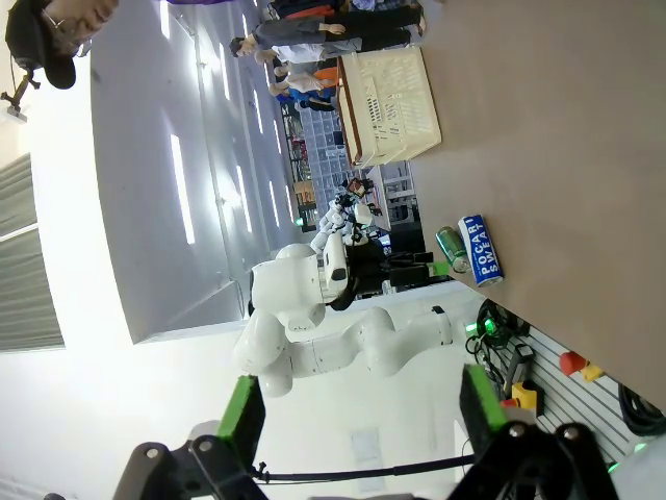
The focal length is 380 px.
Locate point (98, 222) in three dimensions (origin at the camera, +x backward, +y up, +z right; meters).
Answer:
(-1.839, 0.218, -1.265)

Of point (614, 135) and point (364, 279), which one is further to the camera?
point (364, 279)

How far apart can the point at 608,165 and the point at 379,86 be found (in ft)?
1.92

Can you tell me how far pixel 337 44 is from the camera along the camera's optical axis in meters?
2.82

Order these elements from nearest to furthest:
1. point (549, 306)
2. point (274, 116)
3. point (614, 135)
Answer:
point (614, 135) → point (549, 306) → point (274, 116)

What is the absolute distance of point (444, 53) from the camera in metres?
0.63

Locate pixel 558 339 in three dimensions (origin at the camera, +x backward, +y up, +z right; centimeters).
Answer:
(-44.7, -10.6, 31.8)

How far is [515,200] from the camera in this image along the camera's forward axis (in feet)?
1.68

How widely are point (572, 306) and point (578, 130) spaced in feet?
0.70

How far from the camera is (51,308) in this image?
200.1cm

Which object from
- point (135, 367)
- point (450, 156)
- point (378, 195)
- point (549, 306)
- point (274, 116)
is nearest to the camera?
point (549, 306)

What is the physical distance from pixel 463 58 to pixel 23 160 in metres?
2.62

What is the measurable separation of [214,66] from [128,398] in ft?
12.38

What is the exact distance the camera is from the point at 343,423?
1942mm

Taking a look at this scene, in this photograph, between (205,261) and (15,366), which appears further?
(205,261)

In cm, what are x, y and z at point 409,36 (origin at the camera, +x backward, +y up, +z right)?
(-287.7, 196.8, 72.6)

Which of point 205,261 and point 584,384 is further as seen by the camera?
point 205,261

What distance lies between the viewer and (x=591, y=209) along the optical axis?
0.33m

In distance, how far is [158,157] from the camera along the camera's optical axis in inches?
100.98

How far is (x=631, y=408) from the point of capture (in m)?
0.37

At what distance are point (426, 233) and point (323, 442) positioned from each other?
1424 mm

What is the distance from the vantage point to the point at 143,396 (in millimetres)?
2020

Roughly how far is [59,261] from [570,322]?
242.8 cm
